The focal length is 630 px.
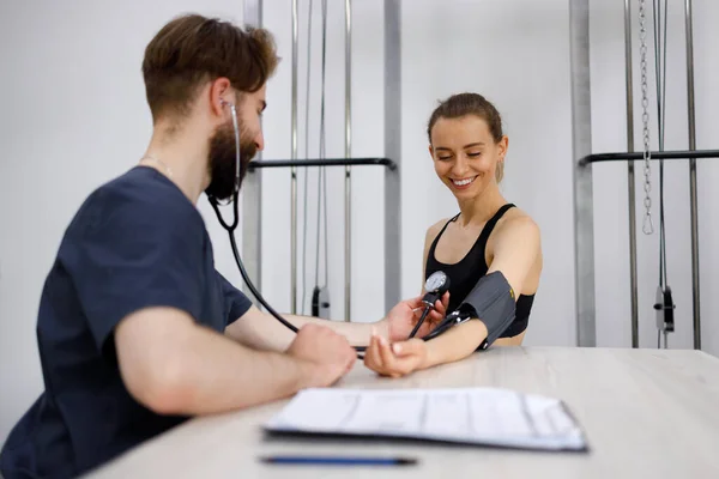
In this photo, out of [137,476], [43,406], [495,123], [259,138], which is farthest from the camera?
[495,123]

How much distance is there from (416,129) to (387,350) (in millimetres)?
1791

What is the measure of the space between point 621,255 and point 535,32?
946 mm

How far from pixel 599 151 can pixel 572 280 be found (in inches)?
20.4

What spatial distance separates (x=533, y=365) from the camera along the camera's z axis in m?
1.03

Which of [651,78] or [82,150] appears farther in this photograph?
[82,150]

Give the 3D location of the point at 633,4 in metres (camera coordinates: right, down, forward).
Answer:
(1.05, -0.91, 2.41)

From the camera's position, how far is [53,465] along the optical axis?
81 centimetres

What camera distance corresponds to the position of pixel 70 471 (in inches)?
31.8

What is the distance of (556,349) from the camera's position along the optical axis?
1216 millimetres

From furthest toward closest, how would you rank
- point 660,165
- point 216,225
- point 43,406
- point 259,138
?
point 216,225, point 660,165, point 259,138, point 43,406

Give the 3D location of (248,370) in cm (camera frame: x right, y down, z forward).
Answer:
(-13, 16, 75)

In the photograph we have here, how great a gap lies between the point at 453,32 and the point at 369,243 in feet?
3.06

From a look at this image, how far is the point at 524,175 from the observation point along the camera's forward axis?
2.50 m

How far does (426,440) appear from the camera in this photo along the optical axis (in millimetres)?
580

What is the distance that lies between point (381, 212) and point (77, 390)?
1.85 metres

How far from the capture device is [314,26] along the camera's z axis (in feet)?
8.61

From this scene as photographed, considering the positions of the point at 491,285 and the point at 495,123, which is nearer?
the point at 491,285

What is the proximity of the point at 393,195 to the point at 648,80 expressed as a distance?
1.07 metres

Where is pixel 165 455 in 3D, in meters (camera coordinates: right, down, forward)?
(-0.18, 0.20, 0.57)

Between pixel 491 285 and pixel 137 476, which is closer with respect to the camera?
pixel 137 476

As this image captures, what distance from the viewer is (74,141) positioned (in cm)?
286

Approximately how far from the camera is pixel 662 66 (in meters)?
2.38
